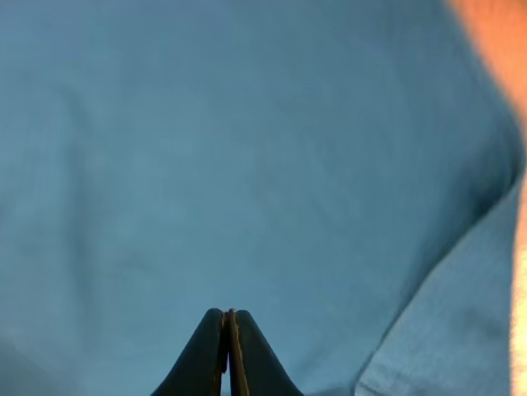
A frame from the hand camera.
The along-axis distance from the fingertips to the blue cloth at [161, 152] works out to 0.187 m.
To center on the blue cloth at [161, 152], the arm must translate left.
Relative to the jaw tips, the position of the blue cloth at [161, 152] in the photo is higher.
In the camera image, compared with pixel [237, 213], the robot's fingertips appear lower.
